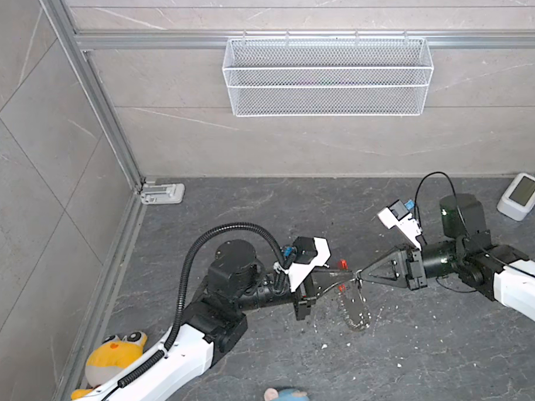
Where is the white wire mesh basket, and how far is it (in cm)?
(392, 84), 89.9 cm
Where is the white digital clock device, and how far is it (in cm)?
(525, 190), 114.9 cm
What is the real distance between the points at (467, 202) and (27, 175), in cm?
82.0
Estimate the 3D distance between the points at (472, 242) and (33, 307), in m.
0.839
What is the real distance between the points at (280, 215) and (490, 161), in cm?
61.9
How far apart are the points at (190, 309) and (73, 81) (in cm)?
69.2
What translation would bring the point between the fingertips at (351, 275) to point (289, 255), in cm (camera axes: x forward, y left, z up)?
-11.5, 9.2, 4.4
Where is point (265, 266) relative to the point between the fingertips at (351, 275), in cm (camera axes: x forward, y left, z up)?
-8.7, 13.0, 2.6
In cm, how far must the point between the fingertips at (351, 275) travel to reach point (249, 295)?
17.2
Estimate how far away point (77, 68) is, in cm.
96.7
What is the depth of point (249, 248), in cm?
60.8
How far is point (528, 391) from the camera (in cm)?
85.7
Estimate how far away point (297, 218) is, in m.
1.145
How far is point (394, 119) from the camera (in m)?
1.122
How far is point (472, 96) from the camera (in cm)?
106.8
